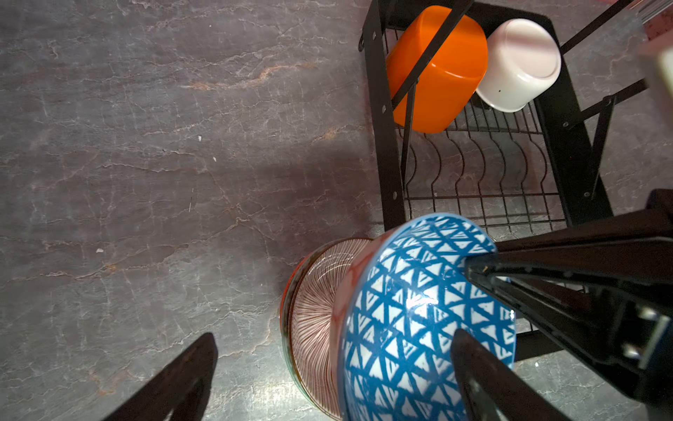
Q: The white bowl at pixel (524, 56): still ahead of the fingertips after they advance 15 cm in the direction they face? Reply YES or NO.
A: YES.
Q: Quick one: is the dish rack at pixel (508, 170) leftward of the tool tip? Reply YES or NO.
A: NO.
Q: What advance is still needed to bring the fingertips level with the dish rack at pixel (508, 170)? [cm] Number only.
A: 25
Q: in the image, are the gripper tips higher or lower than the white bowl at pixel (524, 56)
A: Lower.
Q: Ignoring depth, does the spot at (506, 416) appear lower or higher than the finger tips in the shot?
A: Lower.
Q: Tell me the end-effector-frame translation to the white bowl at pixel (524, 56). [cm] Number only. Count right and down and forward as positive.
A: (24, -11, 29)
